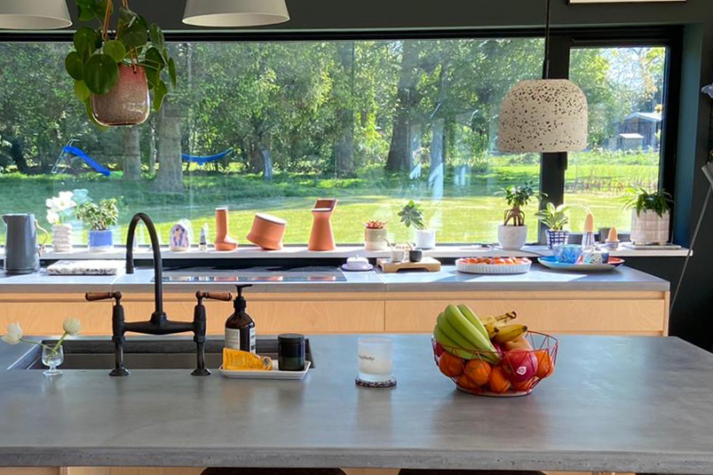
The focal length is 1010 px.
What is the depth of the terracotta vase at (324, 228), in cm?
501.2
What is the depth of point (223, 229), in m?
5.070
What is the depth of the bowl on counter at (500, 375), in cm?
229.7
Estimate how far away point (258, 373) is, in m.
2.485
